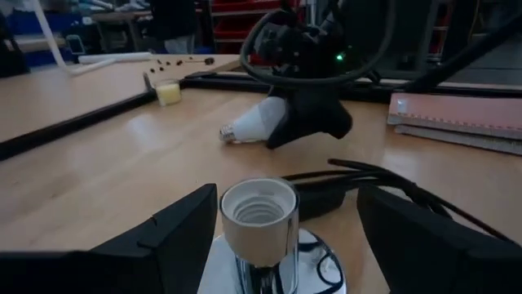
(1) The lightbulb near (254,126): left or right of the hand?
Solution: left
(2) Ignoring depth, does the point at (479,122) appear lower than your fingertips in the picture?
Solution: no
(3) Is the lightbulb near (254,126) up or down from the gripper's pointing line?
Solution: down
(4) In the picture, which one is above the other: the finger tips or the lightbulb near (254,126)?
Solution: the lightbulb near (254,126)
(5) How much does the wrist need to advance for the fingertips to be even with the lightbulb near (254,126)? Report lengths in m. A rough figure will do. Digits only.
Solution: 0.23
